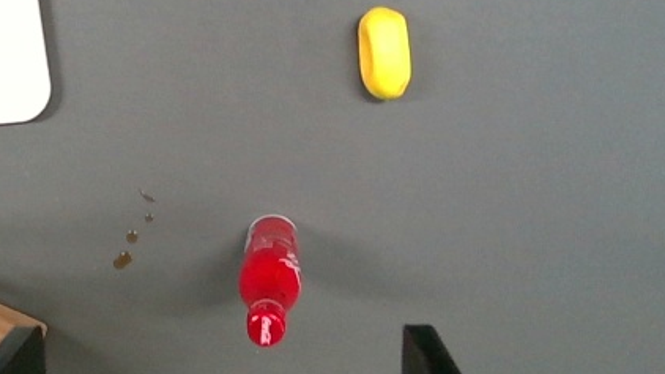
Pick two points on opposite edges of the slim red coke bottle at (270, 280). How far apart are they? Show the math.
Real size ≈ 4.9 cm
Edges: (240, 280), (300, 280)
Size in pixels = 300 - 240 = 60 px
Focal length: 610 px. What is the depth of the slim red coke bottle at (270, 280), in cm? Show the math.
Distance = focal length · real size / size in pixels = 610 · 4.9 / 60 = 49.8 cm
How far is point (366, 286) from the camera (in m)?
0.612
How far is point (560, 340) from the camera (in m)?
0.612
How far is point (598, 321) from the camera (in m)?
0.607
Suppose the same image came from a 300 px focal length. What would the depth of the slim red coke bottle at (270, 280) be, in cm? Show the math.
Distance = focal length · real size / size in pixels = 300 · 4.9 / 60 = 24.5 cm
